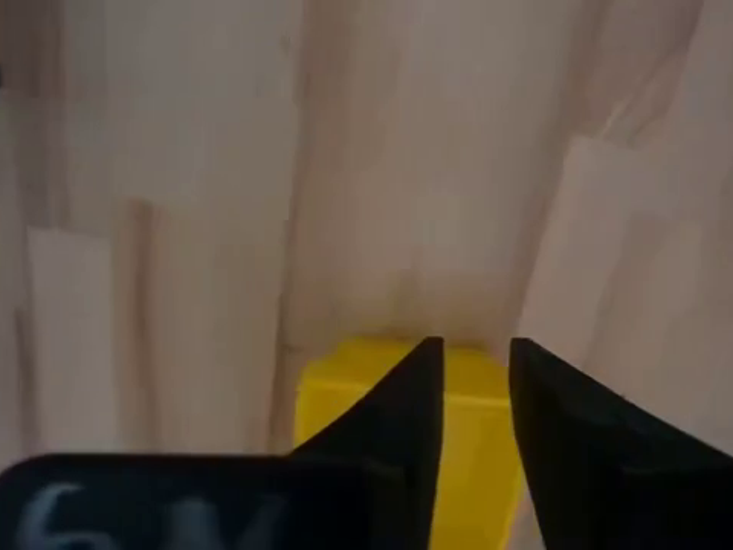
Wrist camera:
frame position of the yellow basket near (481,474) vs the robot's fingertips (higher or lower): lower
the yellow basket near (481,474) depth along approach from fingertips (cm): 15.3
